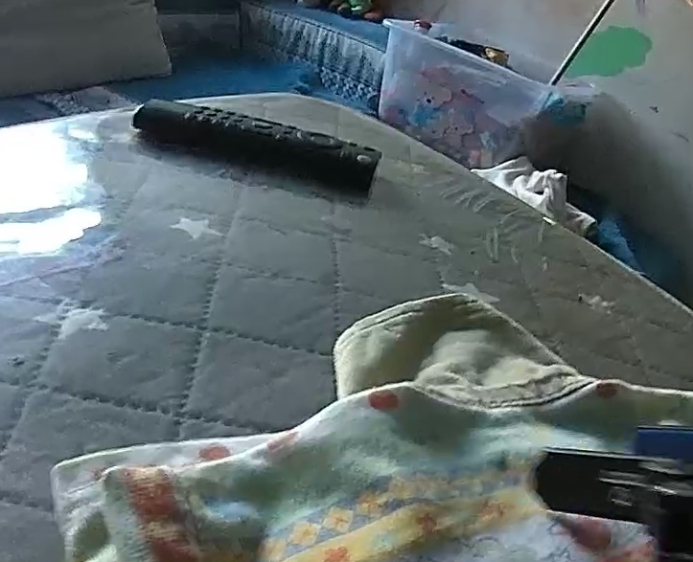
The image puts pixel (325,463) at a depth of 0.198 m.
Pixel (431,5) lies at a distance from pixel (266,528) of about 1.776 m.
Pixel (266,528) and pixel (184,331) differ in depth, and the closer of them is pixel (266,528).
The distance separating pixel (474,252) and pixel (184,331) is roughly 0.197 m.
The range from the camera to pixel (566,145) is 1.483 m.
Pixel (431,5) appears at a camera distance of 1.753 m.
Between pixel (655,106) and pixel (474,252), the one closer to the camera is pixel (474,252).
